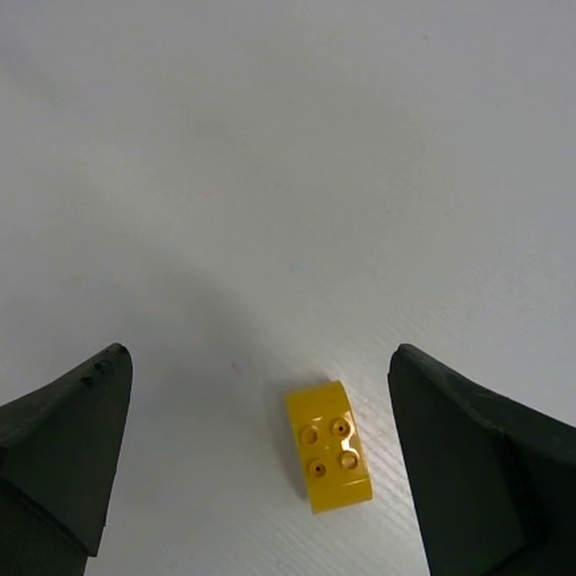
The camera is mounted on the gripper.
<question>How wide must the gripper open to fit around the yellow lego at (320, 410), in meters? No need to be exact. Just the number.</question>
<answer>0.03</answer>
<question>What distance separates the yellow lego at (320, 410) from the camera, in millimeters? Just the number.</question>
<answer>264</answer>
